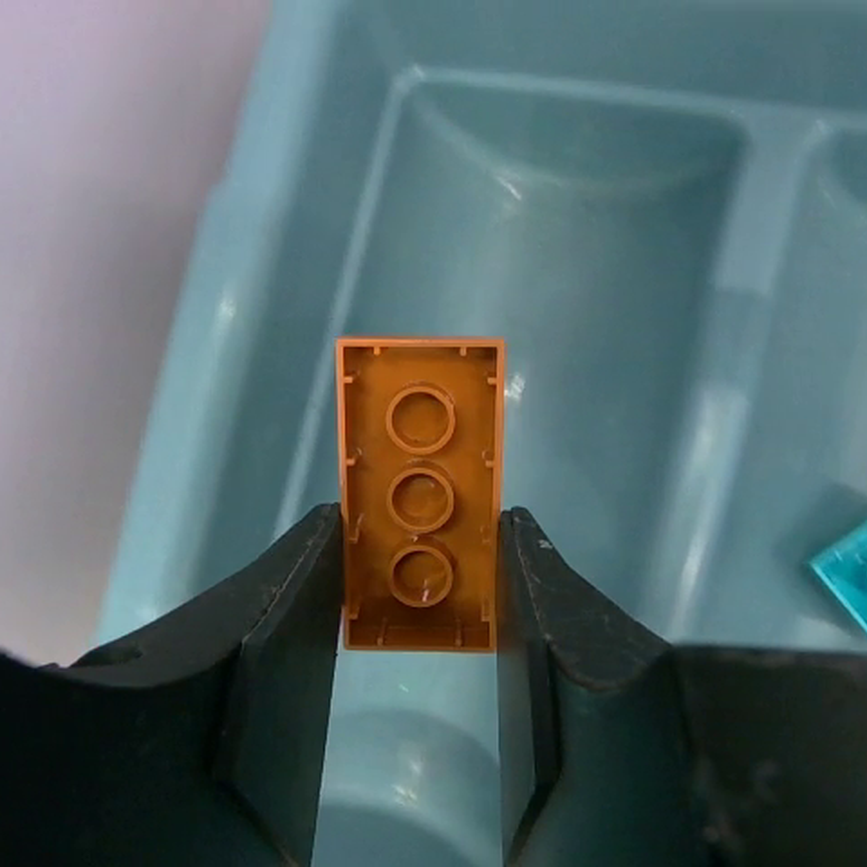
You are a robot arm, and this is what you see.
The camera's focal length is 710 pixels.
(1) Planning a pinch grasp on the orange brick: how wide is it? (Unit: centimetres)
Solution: The true width of the orange brick is 3 centimeters.
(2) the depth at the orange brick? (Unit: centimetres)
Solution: From the viewpoint of this photo, the orange brick is 14 centimeters away.
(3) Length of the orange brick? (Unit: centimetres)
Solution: The physical length of the orange brick comes to roughly 6 centimeters.
